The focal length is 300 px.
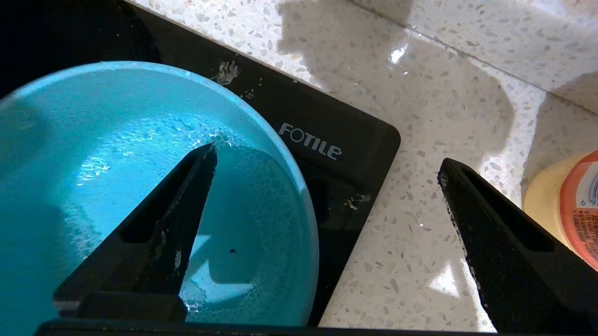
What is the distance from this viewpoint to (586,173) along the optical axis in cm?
13.2

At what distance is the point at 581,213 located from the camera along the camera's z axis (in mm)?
128

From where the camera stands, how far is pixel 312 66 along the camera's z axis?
0.165 metres

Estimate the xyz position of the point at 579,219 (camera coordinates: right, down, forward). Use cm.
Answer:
(12.0, 2.0, 12.8)

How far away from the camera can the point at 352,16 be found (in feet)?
0.557

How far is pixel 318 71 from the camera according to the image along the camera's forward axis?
0.165 m

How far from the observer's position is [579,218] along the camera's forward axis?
128 mm

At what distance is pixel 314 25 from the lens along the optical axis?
16.8 centimetres

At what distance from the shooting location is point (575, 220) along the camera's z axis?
0.129m
